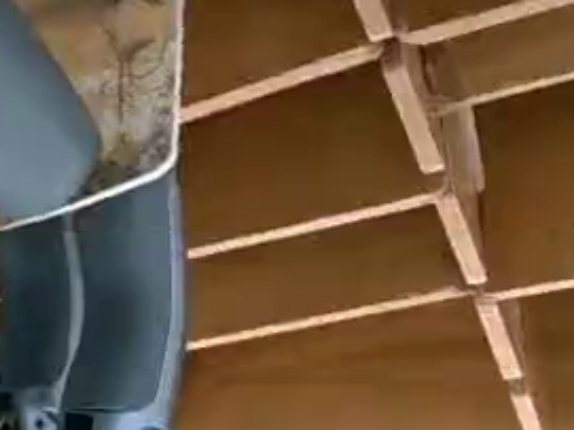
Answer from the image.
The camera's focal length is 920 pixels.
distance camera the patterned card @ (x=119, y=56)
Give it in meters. 0.132 m
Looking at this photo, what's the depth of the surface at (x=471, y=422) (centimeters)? 21.1 cm
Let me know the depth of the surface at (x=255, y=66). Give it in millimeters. 154 mm
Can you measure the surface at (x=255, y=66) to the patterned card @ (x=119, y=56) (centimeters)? 2.8 cm
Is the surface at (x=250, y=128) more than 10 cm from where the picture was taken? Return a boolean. True
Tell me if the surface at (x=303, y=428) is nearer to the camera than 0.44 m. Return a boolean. True
